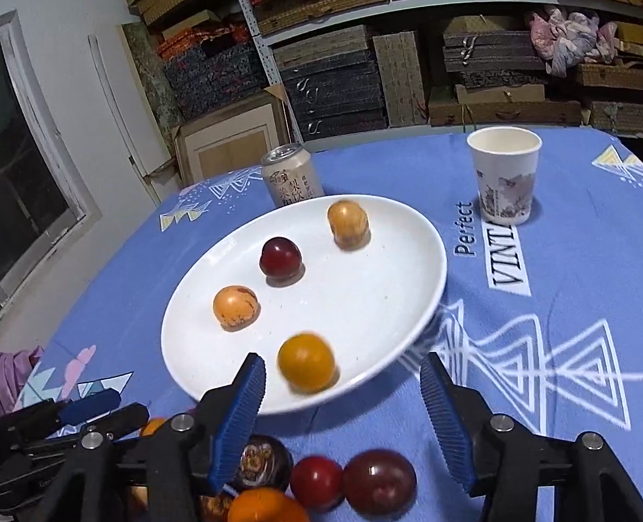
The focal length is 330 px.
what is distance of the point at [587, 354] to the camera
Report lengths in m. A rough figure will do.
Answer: 0.16 metres
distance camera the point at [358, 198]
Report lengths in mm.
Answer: 346 millimetres
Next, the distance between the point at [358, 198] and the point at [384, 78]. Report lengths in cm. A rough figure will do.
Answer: 104 centimetres
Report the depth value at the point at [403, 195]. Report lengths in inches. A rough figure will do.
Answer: 15 inches
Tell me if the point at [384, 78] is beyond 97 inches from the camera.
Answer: No
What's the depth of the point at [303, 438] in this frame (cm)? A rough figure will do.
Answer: 19 centimetres
